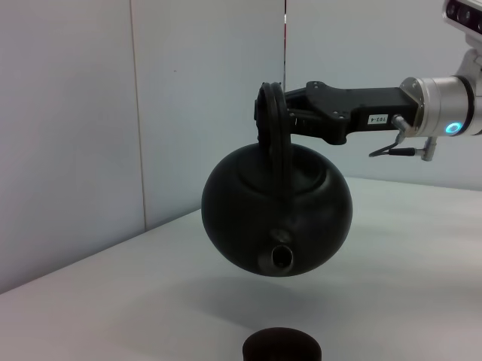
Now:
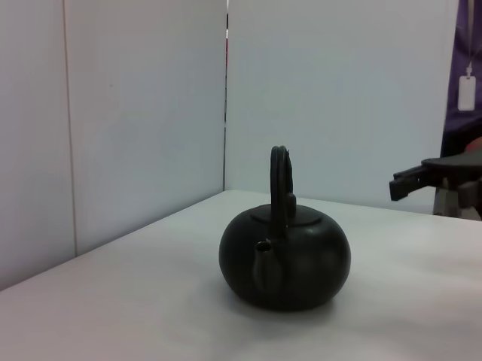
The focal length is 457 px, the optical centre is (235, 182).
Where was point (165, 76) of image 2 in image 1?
[225, 59]
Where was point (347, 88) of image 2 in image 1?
[411, 64]
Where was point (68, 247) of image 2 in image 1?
[138, 222]
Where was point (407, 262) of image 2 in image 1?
[474, 238]
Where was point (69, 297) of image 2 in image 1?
[141, 266]
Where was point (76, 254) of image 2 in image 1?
[145, 229]
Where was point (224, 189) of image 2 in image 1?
hidden
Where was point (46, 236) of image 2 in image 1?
[119, 212]
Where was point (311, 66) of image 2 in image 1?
[372, 43]
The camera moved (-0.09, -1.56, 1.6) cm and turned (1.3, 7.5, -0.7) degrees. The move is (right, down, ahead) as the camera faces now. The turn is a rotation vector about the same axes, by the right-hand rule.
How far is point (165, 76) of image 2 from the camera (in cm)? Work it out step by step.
Match in image 1: (225, 59)
Lens distortion: small
With the camera's turn undone = (225, 59) rotated by (-1.3, -7.5, 0.7) degrees = (166, 68)
Parallax in y = 68 - 76 = -8 px, too small to triangulate
Depth by eye ≈ 72.7 cm
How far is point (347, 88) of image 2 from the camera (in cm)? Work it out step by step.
Match in image 1: (411, 64)
Lens distortion: small
With the camera's turn undone = (411, 64) rotated by (-1.3, -7.5, 0.7) degrees = (346, 81)
Parallax in y = 81 - 88 = -7 px, too small to triangulate
Depth by eye ≈ 82.1 cm
